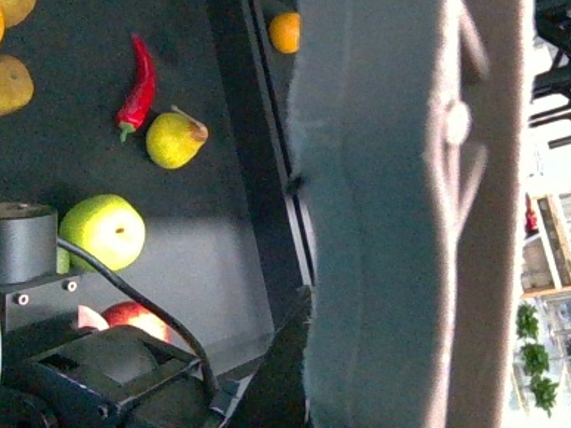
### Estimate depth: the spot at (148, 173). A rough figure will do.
735 millimetres

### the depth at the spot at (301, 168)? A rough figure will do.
66 millimetres

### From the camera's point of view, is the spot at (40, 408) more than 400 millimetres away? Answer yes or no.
no

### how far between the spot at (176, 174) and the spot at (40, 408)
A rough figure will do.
554 millimetres

